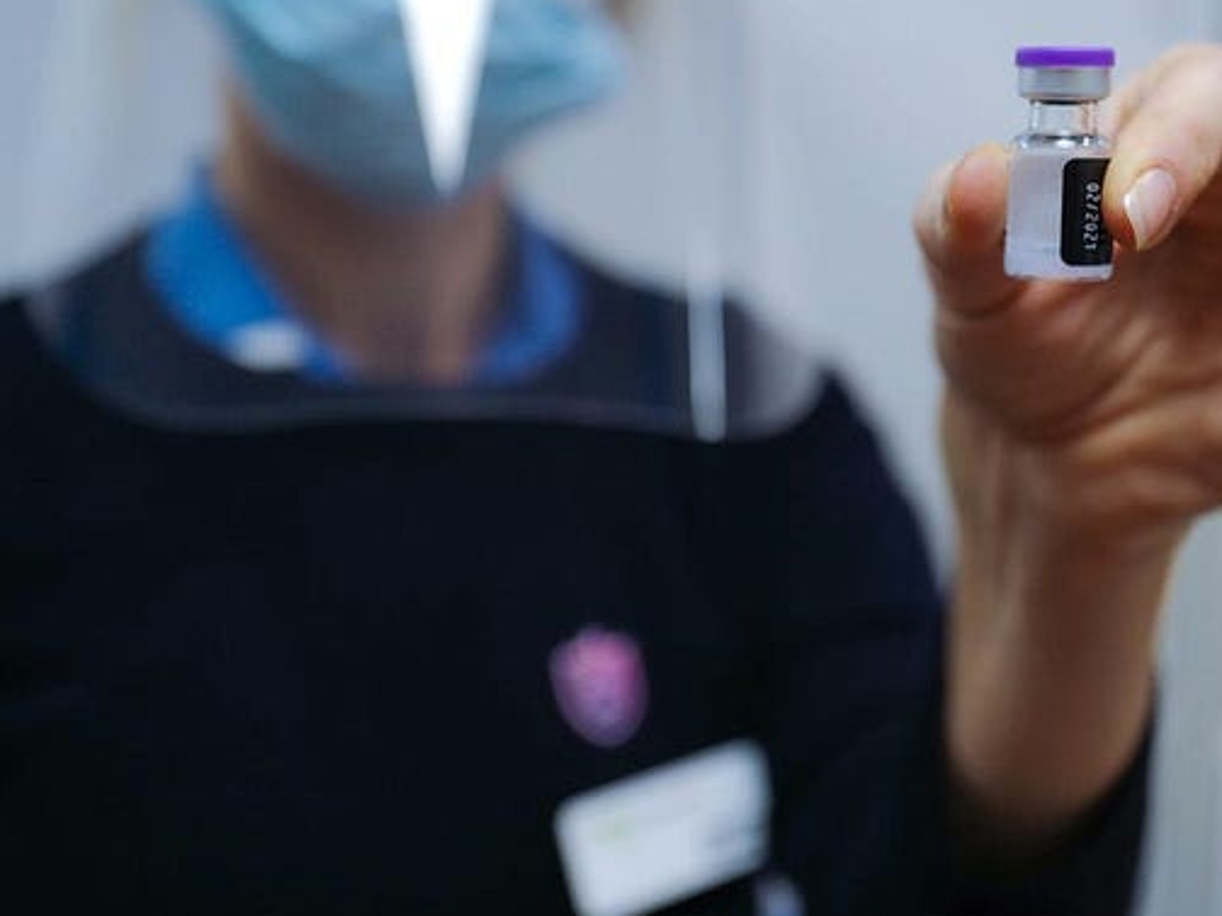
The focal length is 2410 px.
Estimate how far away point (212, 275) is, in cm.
74.2
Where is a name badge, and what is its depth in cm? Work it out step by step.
Location: (664, 834)
Edges: (569, 883), (771, 783)
Size in pixels = √((771 - 569)² + (883 - 783)²) = 225 px
Physical size ≈ 6.6 cm
Distance = focal length × physical size / size in pixels = 2410 × 6.6 / 225 = 70.7 cm
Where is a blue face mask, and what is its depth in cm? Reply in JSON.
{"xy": [358, 49], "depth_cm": 67.2}
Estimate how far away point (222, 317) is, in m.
0.733
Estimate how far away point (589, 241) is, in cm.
79.8
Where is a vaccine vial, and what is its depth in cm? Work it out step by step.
Location: (1060, 166)
Edges: (1055, 278), (1065, 47)
Size in pixels = √((1065 - 1055)² + (278 - 47)²) = 231 px
Physical size ≈ 4.2 cm
Distance = focal length × physical size / size in pixels = 2410 × 4.2 / 231 = 43.8 cm
